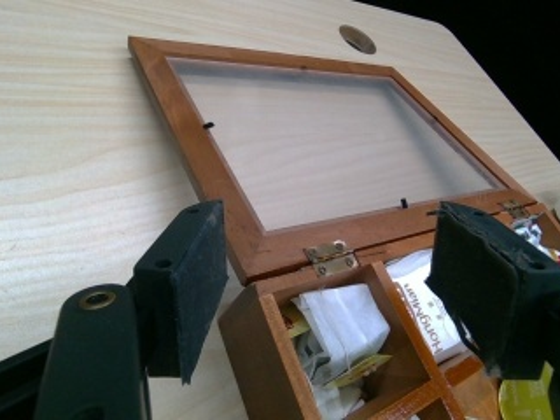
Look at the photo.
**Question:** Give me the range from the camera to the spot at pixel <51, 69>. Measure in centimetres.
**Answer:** About 23cm

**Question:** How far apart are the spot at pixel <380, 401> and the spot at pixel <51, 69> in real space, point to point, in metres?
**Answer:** About 0.25m

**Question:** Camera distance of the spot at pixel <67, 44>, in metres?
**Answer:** About 0.25m

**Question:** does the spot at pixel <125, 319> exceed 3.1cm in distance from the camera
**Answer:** Yes

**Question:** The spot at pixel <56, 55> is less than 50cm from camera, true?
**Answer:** Yes

